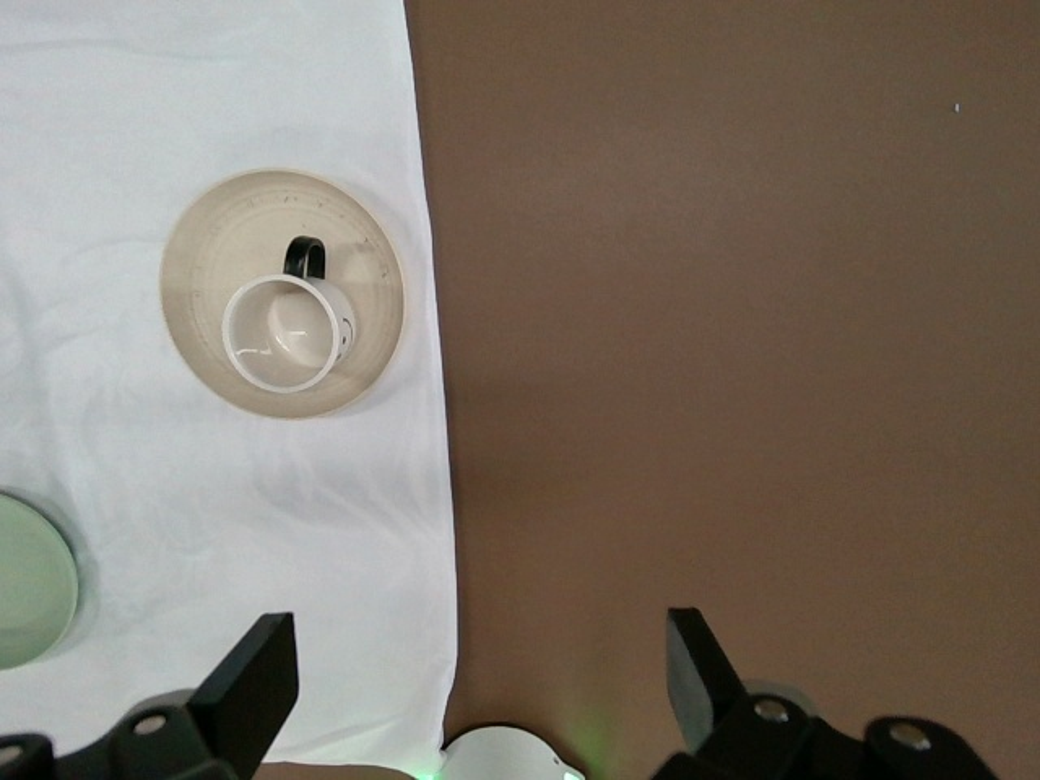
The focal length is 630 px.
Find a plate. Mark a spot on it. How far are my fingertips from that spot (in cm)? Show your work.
Where the fingertips would meet: at (482, 621), depth ≈ 16.4 cm
Plate: at (213, 262), depth ≈ 58.1 cm
Ahead = object depth − fingertip depth = 58.1 − 16.4 = 41.7 cm
Right of the fingertips ≈ -27.8 cm
Down from the fingertips ≈ -18.1 cm
Total distance = √(ahead² + right² + down²) = √(41.7² + (-27.8)² + (-18.1)²) = 53.3 cm
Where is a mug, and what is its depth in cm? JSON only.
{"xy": [288, 332], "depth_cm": 59.3}
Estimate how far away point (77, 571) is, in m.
0.647
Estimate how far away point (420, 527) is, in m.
0.633
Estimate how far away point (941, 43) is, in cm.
53.9
